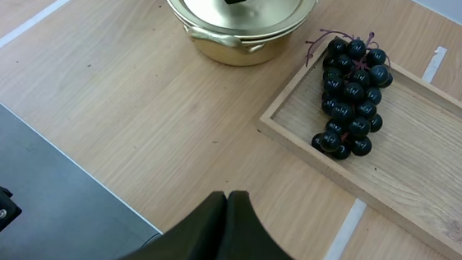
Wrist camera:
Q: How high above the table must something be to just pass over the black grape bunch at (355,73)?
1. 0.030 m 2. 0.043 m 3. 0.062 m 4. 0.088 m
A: 3
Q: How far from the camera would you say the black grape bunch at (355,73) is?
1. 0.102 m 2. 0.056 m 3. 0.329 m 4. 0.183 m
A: 3
